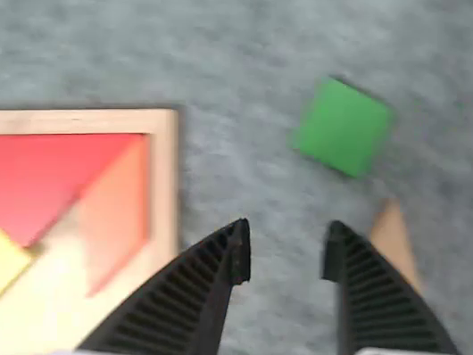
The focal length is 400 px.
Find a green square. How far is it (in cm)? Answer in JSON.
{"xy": [343, 127], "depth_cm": 18.7}
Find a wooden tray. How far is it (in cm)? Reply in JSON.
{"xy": [167, 178], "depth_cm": 18.0}
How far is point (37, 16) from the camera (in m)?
0.18
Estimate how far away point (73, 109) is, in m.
0.18
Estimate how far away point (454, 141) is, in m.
0.20
